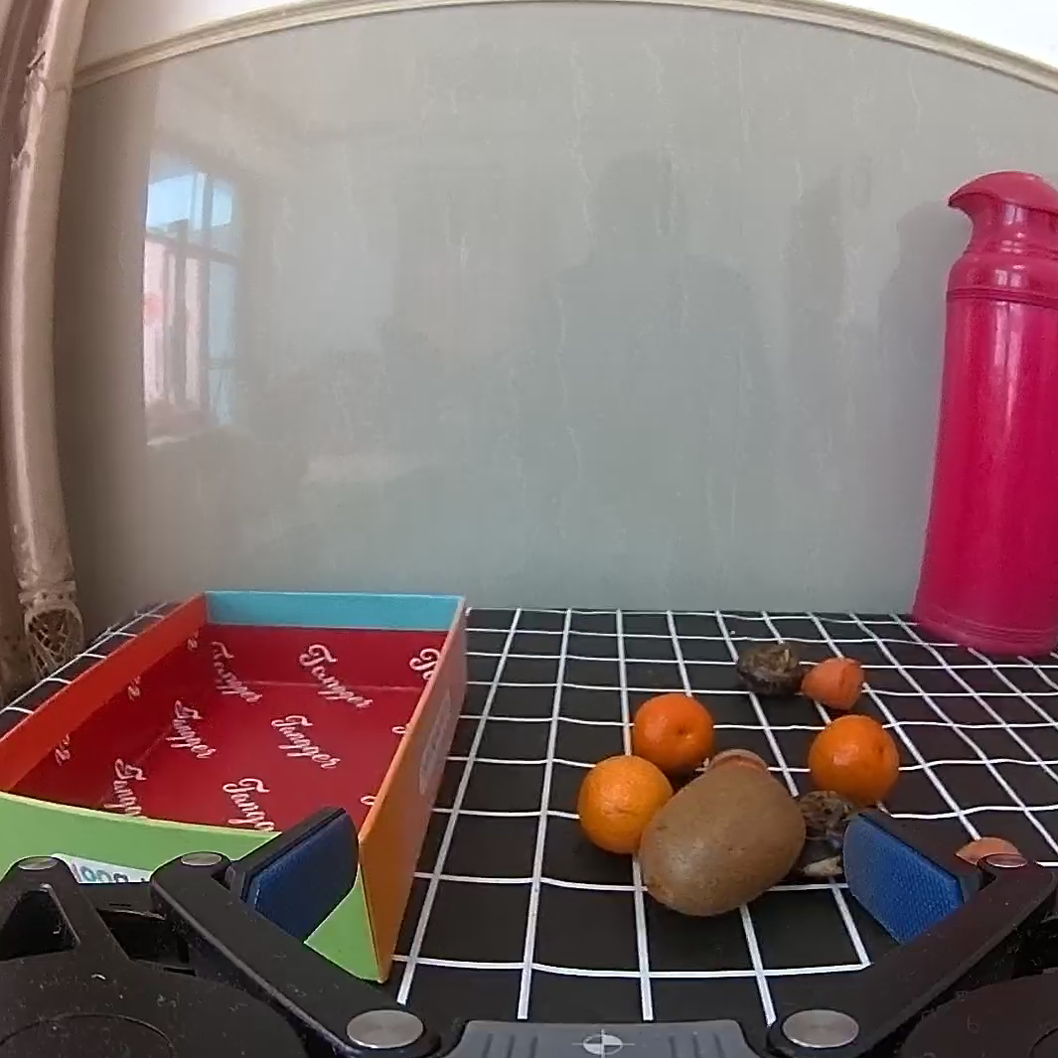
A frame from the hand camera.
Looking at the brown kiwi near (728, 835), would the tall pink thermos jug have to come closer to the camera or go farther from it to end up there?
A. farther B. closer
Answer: B
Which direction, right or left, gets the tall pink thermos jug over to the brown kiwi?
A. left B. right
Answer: A
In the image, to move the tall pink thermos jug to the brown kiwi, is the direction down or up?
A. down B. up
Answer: A
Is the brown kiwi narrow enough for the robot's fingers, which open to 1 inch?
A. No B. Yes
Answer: A
